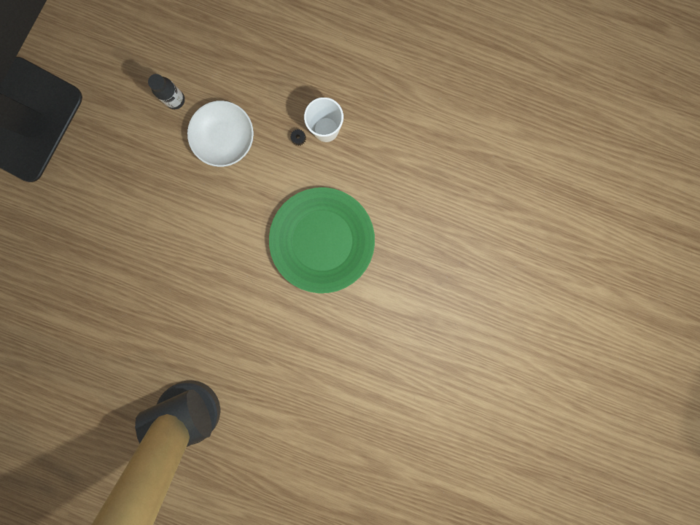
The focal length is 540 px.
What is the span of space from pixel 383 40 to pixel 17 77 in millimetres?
752

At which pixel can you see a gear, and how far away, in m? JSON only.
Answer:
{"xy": [296, 135], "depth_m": 1.090}

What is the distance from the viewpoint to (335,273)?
3.601ft

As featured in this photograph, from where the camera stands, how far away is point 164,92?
102.1cm

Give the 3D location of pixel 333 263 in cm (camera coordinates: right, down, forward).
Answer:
(-3.4, 0.2, 110.1)

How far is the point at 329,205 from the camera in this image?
109.7 cm

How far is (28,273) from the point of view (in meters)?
1.107

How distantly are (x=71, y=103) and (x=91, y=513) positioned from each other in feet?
2.760

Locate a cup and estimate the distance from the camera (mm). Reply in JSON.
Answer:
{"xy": [324, 119], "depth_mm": 1103}

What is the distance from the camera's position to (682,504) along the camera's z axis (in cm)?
110.2

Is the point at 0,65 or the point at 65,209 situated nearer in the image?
the point at 0,65

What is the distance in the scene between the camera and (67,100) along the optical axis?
1.098 m

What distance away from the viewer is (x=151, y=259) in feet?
3.629

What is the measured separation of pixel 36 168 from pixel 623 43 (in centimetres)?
122.9

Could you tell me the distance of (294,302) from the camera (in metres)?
1.105

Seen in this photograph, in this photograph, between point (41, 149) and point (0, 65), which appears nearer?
point (0, 65)

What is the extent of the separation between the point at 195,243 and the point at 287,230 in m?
0.192

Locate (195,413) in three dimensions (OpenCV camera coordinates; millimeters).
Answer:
(-283, 275, 984)
